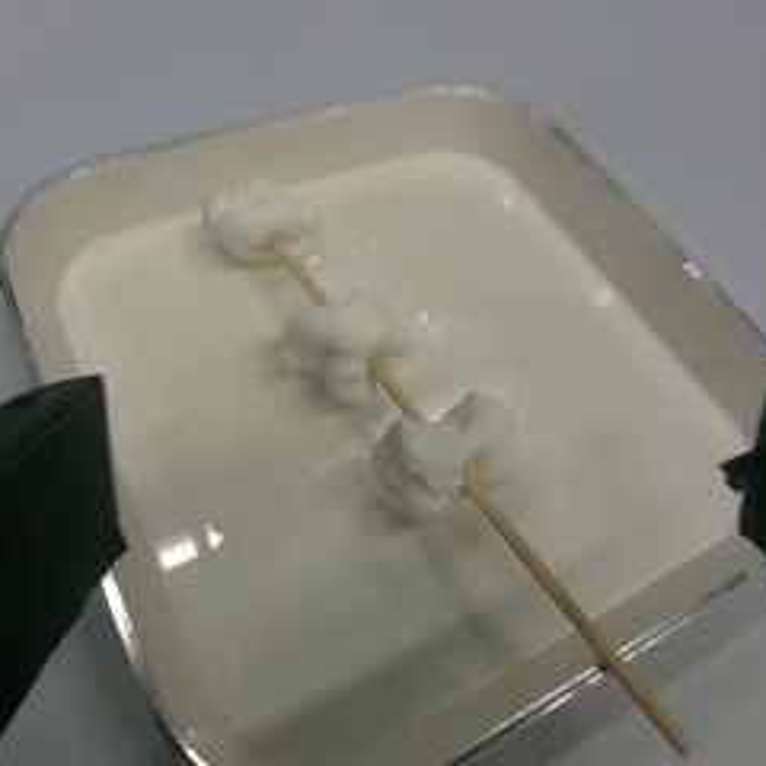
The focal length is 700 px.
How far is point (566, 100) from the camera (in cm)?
23.6
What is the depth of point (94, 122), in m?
0.203
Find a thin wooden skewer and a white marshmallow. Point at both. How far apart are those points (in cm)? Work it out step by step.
Thin wooden skewer: at (282, 247), depth ≈ 17.0 cm
White marshmallow: at (253, 215), depth ≈ 16.8 cm
Offset in the image plane ≈ 1.0 cm
Depth offset = 17.0 - 16.8 = 0.2 cm
Straight-line distance = √(offset in the image plane² + depth offset²) = √(1.0² + 0.2²) = 1.0 cm
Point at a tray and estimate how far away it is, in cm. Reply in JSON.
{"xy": [346, 636], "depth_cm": 12.9}
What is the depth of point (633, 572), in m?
0.142
